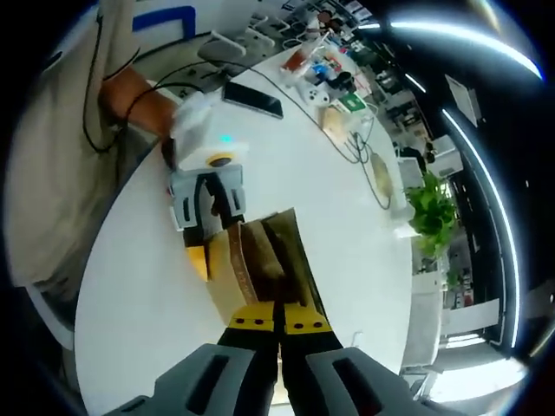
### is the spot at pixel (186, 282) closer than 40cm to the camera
Yes

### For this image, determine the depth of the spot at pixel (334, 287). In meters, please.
0.386m

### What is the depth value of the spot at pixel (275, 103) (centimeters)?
41.9cm

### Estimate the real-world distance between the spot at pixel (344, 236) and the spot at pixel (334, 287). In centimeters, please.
14.1cm

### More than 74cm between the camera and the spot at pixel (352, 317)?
No

